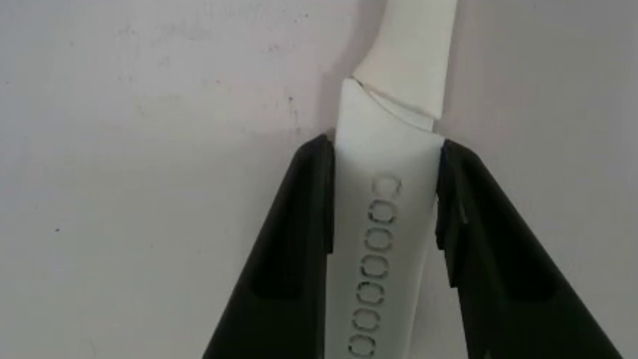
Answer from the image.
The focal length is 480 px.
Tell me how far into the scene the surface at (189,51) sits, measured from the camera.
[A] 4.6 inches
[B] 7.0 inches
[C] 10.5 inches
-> A
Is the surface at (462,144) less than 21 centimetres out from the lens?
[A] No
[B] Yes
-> B
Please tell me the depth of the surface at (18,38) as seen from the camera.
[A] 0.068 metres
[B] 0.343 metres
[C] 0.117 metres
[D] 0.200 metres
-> C
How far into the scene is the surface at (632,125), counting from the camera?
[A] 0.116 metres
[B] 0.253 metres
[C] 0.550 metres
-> A
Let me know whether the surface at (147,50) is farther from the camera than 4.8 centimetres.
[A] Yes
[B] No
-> A
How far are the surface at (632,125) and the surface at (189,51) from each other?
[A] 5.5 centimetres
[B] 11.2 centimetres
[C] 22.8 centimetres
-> B
